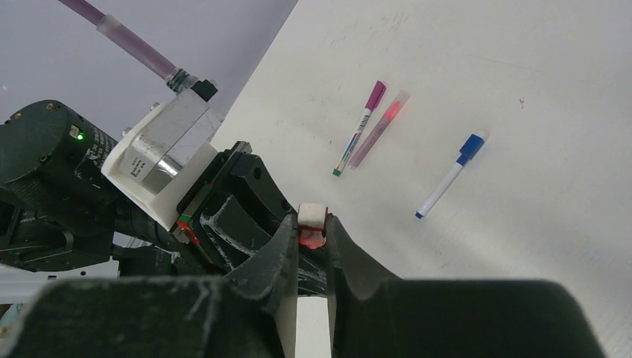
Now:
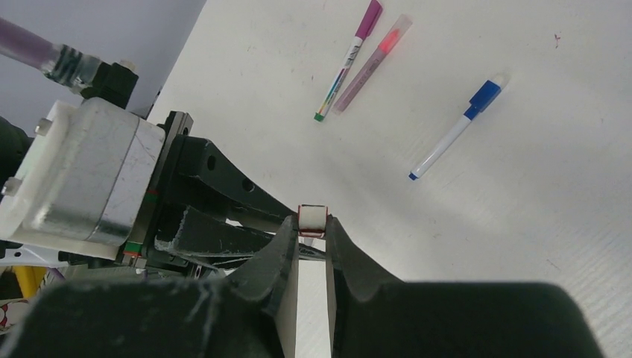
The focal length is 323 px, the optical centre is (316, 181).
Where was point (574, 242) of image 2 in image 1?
[561, 260]
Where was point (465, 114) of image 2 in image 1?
[457, 161]
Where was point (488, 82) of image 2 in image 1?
[473, 135]
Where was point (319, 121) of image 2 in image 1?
[337, 175]
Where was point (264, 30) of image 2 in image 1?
[291, 108]
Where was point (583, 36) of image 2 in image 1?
[541, 99]
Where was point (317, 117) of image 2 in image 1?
[335, 172]
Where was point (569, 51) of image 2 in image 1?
[531, 110]
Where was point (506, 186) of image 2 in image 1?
[498, 217]
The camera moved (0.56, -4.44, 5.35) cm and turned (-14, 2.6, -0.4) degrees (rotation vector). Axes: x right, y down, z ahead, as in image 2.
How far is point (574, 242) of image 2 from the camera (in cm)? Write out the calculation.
Same point in image 1: (561, 260)
Lens distortion: small
With the camera's turn undone = (561, 260) rotated by (14, -2.6, 0.4) degrees = (532, 180)
Disparity in y = 180 - 242 = -62 px
Pixels from centre = 180 - 181 = -1 px
Depth = (focal length * move down - pixels from centre * move ahead) / disparity = (323 * (-4.44) - (-1) * 5.35) / (-62) = (-1434.12 - (-5.35)) / (-62) = -1428.77 / (-62) = 23.0 cm
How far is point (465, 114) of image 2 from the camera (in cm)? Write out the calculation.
Same point in image 1: (457, 161)
Lens distortion: small
With the camera's turn undone = (457, 161) rotated by (14, -2.6, 0.4) degrees = (446, 81)
Disparity in y = 81 - 114 = -33 px
Pixels from centre = 81 - 181 = -100 px
Depth = (focal length * move down - pixels from centre * move ahead) / disparity = (323 * (-4.44) - (-100) * 5.35) / (-33) = (-1434.12 - (-535)) / (-33) = -899.12 / (-33) = 27.2 cm
